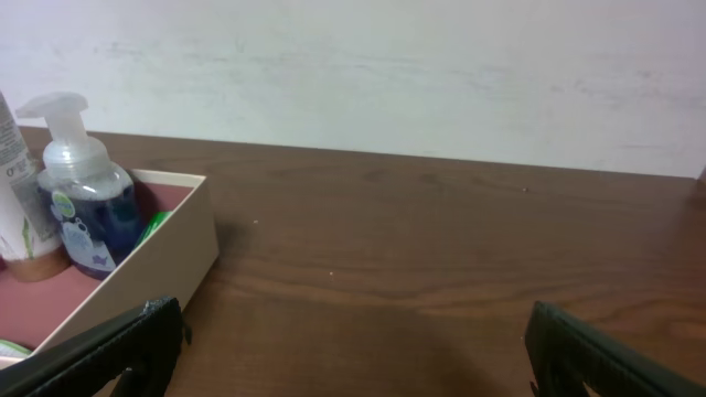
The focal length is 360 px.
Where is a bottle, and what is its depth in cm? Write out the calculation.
Pixel: (86, 188)
Endpoints: (43, 200), (118, 165)
Apparent span = sqrt((118 - 43)^2 + (200 - 165)^2) = 83 px
Physical span: about 6.4 cm
Depth = focal length * physical span / apparent span = 360 * 6.4 / 83 = 27.8 cm
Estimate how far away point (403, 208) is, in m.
0.468
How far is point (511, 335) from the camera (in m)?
0.302
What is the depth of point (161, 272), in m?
0.265
